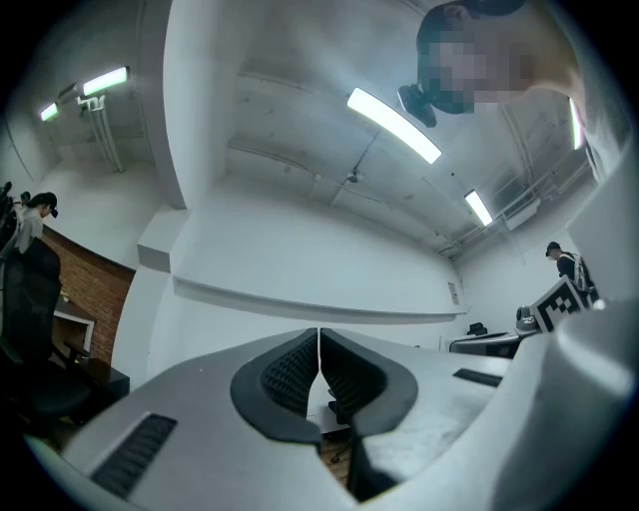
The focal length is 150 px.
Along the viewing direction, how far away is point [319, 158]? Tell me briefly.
Looking through the camera, point [319, 158] is about 2.031 meters away.
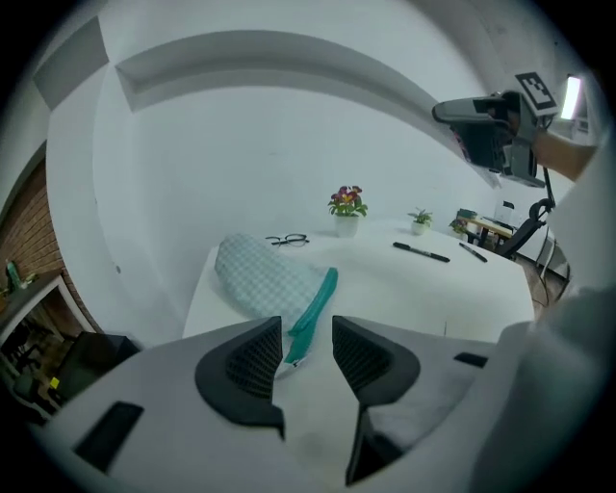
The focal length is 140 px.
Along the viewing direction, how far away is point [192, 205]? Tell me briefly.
Looking through the camera, point [192, 205] is about 0.456 meters away.
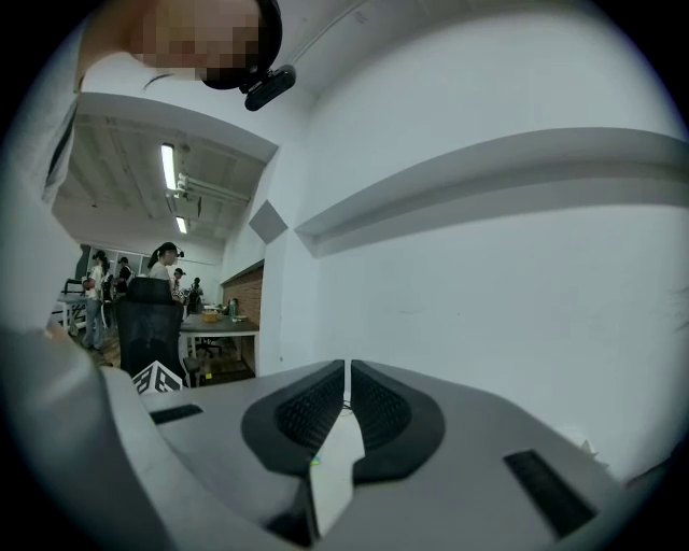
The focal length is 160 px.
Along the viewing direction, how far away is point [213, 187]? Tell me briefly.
Looking through the camera, point [213, 187] is about 2.298 meters away.
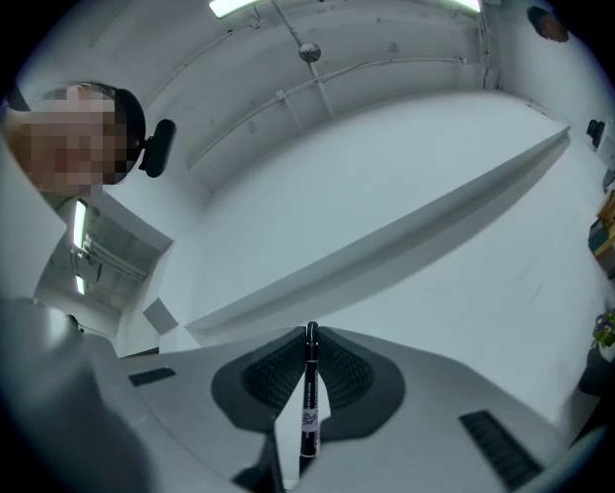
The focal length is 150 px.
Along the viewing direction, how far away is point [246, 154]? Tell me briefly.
Looking through the camera, point [246, 154] is about 1.582 meters away.
